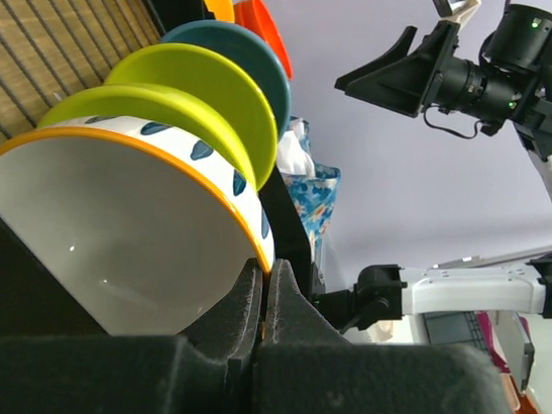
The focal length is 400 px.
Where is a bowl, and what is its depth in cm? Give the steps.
Pixel: (231, 40)
Edges: (189, 22), (290, 104)
Apparent size = √((290 - 189)² + (104 - 22)²) = 130 px
True size ≈ 9.2 cm
Depth = focal length × true size / apparent size = 400 × 9.2 / 130 = 28.3 cm
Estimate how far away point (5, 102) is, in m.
0.203
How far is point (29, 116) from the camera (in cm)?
21.6
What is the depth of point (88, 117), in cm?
12.5
